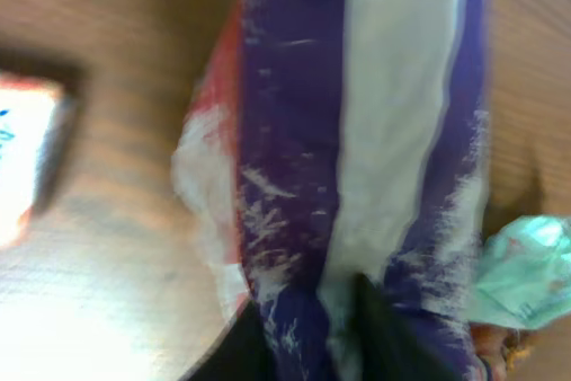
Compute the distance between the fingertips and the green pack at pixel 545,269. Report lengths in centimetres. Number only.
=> 17.3
